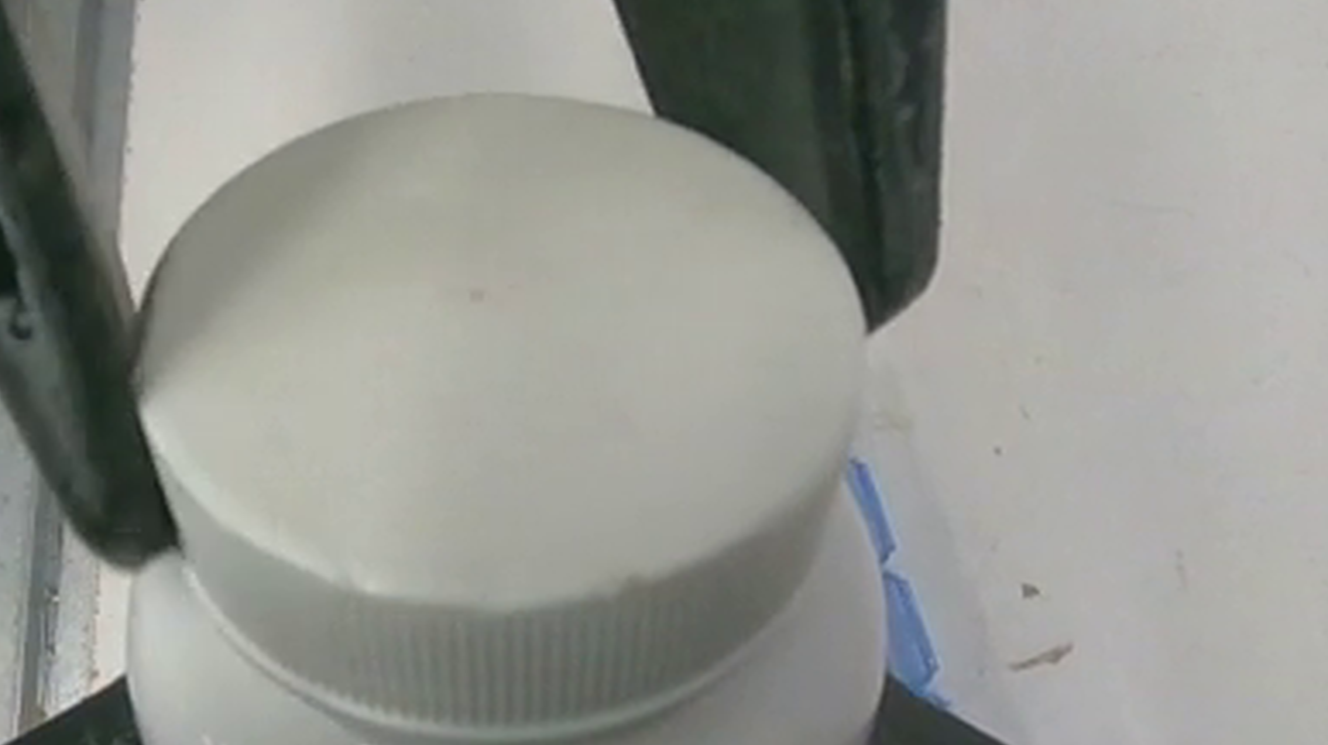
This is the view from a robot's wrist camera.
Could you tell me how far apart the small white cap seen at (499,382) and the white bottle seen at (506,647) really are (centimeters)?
1.5 cm
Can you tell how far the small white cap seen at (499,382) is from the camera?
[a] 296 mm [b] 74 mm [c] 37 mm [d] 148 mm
b
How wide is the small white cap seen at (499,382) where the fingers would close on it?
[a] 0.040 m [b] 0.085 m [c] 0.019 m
a
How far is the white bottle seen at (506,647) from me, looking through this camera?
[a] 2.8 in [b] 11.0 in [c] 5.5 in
a
